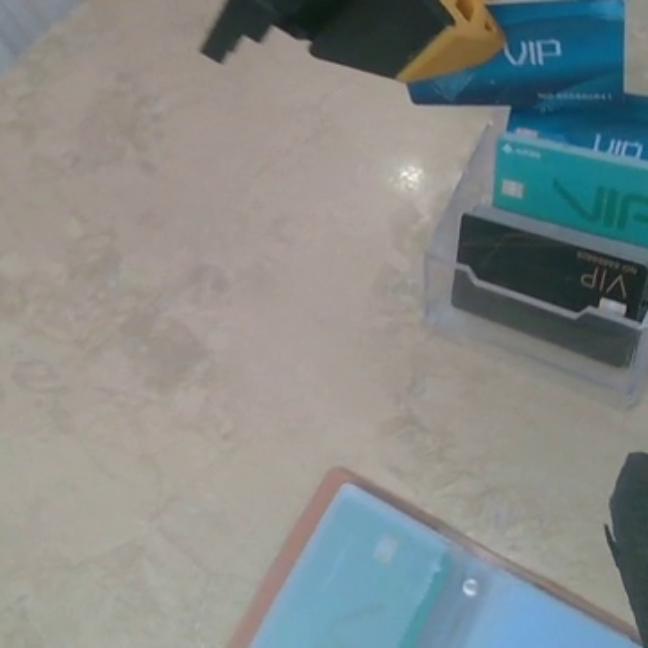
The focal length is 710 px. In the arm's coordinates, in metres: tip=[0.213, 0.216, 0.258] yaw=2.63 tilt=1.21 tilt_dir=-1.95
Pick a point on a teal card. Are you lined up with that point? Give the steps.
Teal card: pixel (379, 586)
Spot straight below the gripper: below the image
Gap right in the image: about -0.032 m
Gap up in the image: about 0.047 m
Image right, in the arm's axes = (cos(yaw), sin(yaw)) = (cos(2.63), sin(2.63)) = (-0.872, 0.490)
Image up, in the arm's axes = (-sin(yaw), cos(yaw)) = (-0.490, -0.872)
Move = gap right * image right + gap up * image up = -0.032 * (-0.872, 0.490) + 0.047 * (-0.490, -0.872) = (0.005, -0.057) m
Target = tip + move = (0.213, 0.216) + (0.005, -0.057) = (0.218, 0.159) m
Distance to move = sqrt(0.005^2 + (-0.057)^2) = 0.057 m
Lined up (within 0.02 m)? 0.057 >= 0.02, so no
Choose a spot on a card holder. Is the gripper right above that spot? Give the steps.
Card holder: pixel (307, 568)
Spot straight below the gripper: below the image
Gap right in the image: about -0.065 m
Gap up in the image: about 0.058 m
Image right, in the arm's axes = (cos(yaw), sin(yaw)) = (cos(2.63), sin(2.63)) = (-0.872, 0.490)
Image up, in the arm's axes = (-sin(yaw), cos(yaw)) = (-0.490, -0.872)
Move = gap right * image right + gap up * image up = -0.065 * (-0.872, 0.490) + 0.058 * (-0.490, -0.872) = (0.028, -0.082) m
Target = tip + move = (0.213, 0.216) + (0.028, -0.082) = (0.241, 0.134) m
Distance to move = sqrt(0.028^2 + (-0.082)^2) = 0.087 m
Lined up (within 0.02 m)? 0.087 >= 0.02, so no
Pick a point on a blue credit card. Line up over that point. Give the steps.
Blue credit card: pixel (550, 47)
Spot straight below the gripper: below the image
Gap right in the image: about 0.080 m
Gap up in the image: about 0.191 m
Image right, in the arm's axes = (cos(yaw), sin(yaw)) = (cos(2.63), sin(2.63)) = (-0.872, 0.490)
Image up, in the arm's axes = (-sin(yaw), cos(yaw)) = (-0.490, -0.872)
Move = gap right * image right + gap up * image up = 0.080 * (-0.872, 0.490) + 0.191 * (-0.490, -0.872) = (-0.163, -0.127) m
Target = tip + move = (0.213, 0.216) + (-0.163, -0.127) = (0.050, 0.089) m
Distance to move = sqrt((-0.163)^2 + (-0.127)^2) = 0.207 m
Lined up already (within 0.02 m)? 0.207 >= 0.02, so no
